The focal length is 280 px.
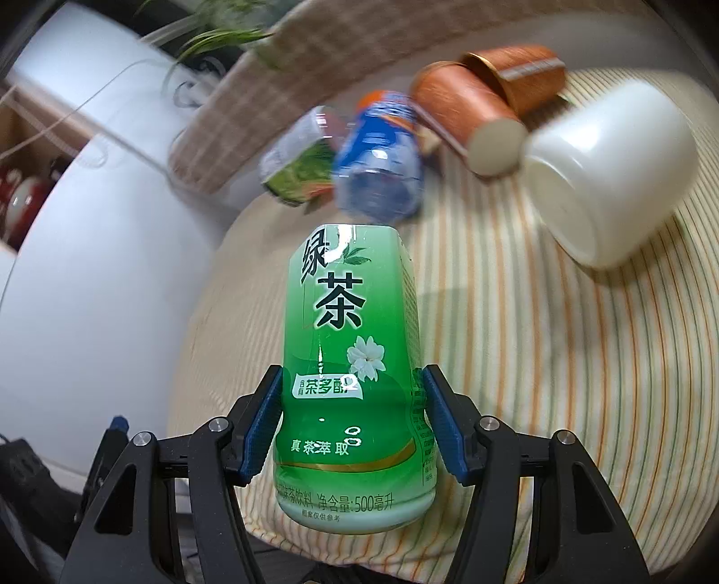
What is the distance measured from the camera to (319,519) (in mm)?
67

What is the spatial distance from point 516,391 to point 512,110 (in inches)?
6.65

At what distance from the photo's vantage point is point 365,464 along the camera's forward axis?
73mm

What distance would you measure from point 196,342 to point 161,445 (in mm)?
340

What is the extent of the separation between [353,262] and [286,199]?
209 mm

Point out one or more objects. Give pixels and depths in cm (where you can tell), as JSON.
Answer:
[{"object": "white cup", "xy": [610, 175]}, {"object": "green tea bottle", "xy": [355, 355], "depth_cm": 8.8}]

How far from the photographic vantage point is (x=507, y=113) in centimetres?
12.1

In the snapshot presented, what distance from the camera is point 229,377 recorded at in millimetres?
262

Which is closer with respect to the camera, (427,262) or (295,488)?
(295,488)

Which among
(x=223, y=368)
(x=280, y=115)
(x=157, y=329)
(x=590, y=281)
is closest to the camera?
(x=590, y=281)

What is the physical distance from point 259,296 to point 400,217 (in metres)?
0.173

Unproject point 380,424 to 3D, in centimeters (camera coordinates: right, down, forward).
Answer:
(0.8, 3.9, 7.9)

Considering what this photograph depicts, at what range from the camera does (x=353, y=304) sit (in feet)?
0.314

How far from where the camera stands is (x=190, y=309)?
46.9cm

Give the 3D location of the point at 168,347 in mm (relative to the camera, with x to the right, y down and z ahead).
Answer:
(-341, 91, 421)

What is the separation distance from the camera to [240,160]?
405 mm

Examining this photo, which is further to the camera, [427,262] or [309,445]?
[427,262]

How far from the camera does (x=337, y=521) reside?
0.066 metres
